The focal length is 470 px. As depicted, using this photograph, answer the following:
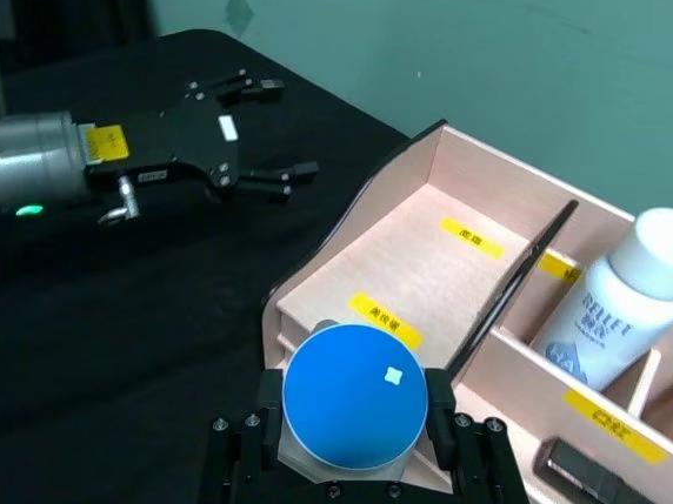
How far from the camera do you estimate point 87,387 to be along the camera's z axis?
32.3 cm

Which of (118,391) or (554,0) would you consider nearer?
(118,391)

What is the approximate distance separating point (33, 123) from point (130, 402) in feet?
0.621

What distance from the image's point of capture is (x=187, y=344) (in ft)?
1.156

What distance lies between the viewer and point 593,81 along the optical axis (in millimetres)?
409

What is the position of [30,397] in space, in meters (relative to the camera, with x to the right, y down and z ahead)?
(-0.210, 0.100, 0.315)

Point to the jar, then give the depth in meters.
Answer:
(357, 396), 0.153 meters

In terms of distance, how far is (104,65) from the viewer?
647 millimetres

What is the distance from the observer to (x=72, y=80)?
611 mm

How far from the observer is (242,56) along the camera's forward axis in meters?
0.694

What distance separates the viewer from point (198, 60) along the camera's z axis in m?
0.677

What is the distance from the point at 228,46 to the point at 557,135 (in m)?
0.509

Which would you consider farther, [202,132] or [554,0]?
[554,0]

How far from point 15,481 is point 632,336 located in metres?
0.353

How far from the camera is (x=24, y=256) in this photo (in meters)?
0.398

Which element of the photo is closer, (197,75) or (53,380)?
(53,380)

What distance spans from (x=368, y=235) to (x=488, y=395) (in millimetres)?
131

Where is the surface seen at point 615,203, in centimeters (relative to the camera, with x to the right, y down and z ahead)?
(27.3, -4.7, 45.2)
